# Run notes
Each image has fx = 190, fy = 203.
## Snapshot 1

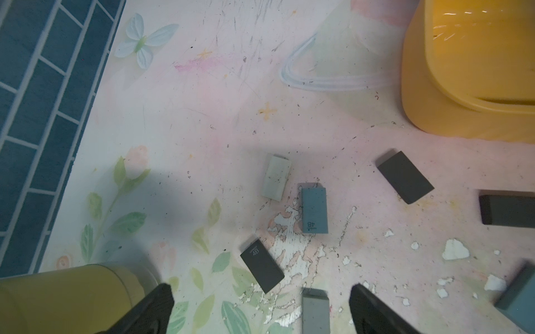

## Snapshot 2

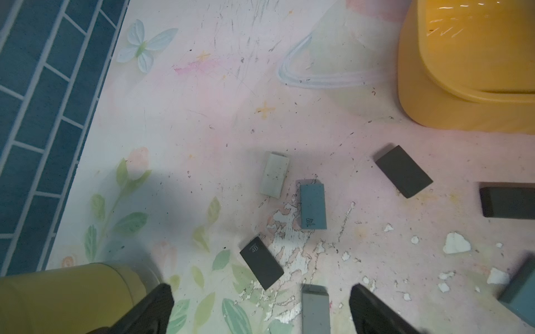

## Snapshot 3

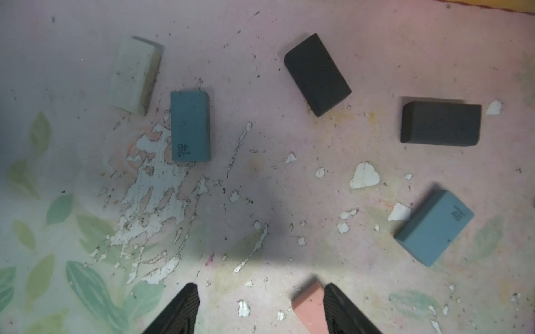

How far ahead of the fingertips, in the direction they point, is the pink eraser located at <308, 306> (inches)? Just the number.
0.5
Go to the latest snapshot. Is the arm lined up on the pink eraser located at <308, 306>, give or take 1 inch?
No.
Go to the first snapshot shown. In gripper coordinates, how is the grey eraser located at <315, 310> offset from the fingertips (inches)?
right by 1.9; down by 3.8; forward by 1.6
